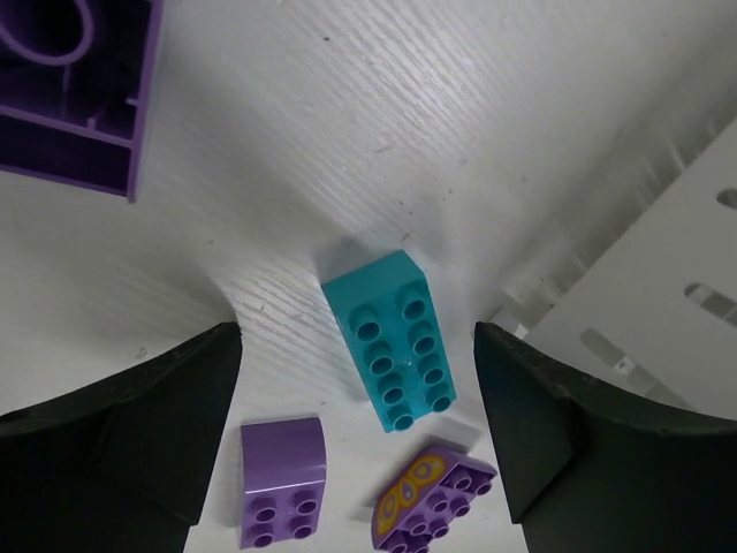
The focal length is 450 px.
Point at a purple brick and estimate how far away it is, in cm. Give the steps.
Pixel: (285, 466)
Endpoints: (244, 482), (324, 482)
Span in pixels = 324 - 244 = 80 px
Actual span ≈ 3.0 cm
Distance = focal length * actual span / span in pixels = 450 * 3.0 / 80 = 16.9 cm
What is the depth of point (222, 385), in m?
0.13
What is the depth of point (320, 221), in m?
0.14
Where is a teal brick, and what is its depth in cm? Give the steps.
Pixel: (380, 302)
Endpoints: (353, 361), (438, 324)
Span in pixels = sqrt((438 - 353)^2 + (361 - 324)^2) = 93 px
Actual span ≈ 3.1 cm
Distance = focal length * actual span / span in pixels = 450 * 3.1 / 93 = 15.0 cm
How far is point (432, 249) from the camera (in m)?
0.16
